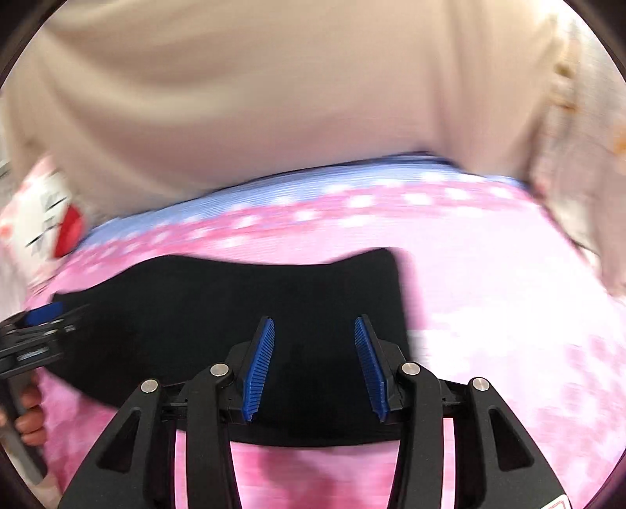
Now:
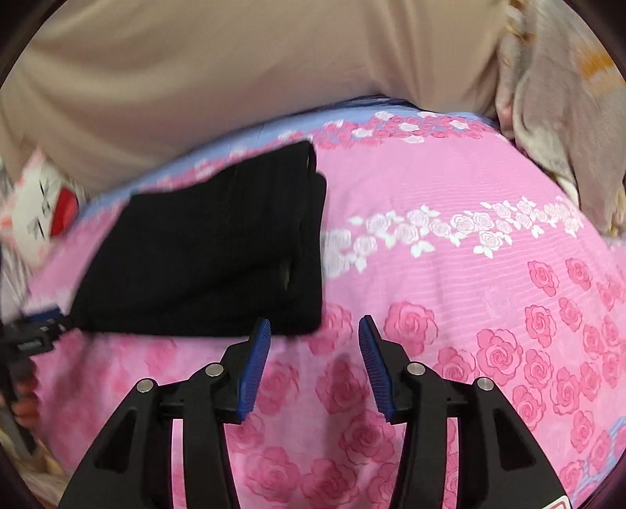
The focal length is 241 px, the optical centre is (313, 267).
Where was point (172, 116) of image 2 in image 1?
[206, 146]
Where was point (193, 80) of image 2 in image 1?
[238, 109]
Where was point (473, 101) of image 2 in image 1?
[508, 164]
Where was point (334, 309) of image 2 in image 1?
hidden
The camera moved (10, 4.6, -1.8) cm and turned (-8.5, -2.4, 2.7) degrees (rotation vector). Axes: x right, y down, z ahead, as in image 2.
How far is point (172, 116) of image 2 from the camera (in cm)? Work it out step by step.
Same point in image 1: (206, 146)
Lens distortion: too large to triangulate
Estimated depth ≈ 36.7 cm
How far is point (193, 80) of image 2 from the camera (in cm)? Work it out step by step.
Same point in image 1: (238, 109)
Lens distortion: too large to triangulate
Estimated depth ≈ 30.6 cm
